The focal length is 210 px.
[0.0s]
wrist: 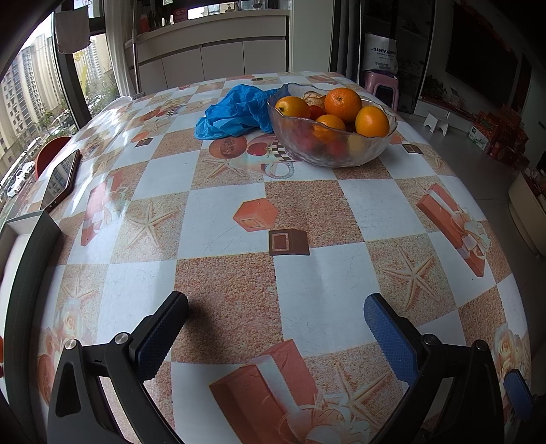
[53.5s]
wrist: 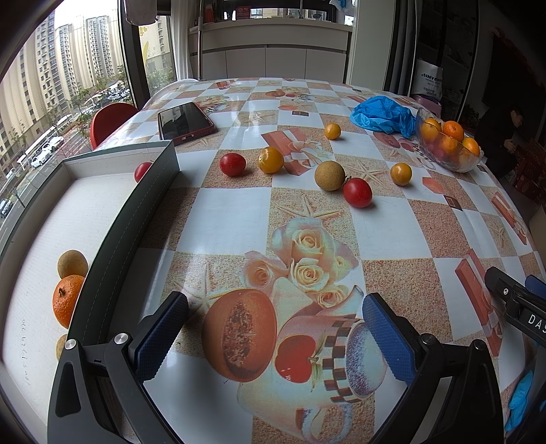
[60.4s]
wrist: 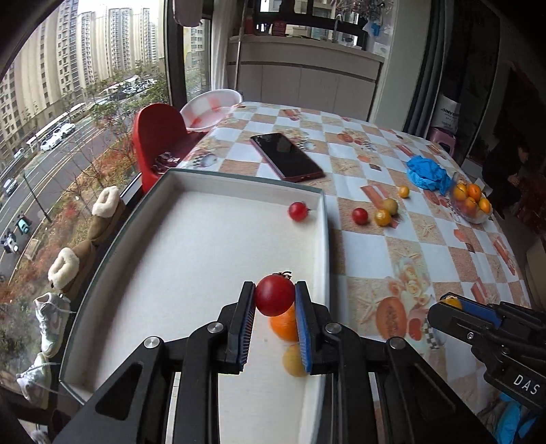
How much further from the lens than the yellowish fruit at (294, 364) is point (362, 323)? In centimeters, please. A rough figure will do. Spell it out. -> Five centimetres.
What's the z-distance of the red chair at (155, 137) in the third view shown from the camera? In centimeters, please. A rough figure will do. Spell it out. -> Seventy-two centimetres.
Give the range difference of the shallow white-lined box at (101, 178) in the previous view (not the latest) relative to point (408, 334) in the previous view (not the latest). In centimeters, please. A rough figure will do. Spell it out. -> Twelve centimetres.
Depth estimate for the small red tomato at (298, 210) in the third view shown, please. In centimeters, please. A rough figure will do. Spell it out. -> Twenty-four centimetres.
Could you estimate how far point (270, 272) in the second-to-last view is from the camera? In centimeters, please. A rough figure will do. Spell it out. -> Twelve centimetres.
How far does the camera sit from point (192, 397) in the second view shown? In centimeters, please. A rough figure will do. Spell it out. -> Eight centimetres.
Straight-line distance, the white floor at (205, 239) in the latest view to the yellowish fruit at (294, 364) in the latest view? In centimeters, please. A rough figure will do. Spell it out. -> Sixteen centimetres.
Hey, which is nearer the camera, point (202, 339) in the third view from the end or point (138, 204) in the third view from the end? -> Point (202, 339) in the third view from the end.
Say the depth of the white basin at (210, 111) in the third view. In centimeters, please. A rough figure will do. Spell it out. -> One hundred fourteen centimetres.
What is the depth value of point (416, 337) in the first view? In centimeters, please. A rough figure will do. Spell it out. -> Six centimetres.
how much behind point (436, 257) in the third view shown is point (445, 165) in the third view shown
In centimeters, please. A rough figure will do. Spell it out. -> Twenty-two centimetres.
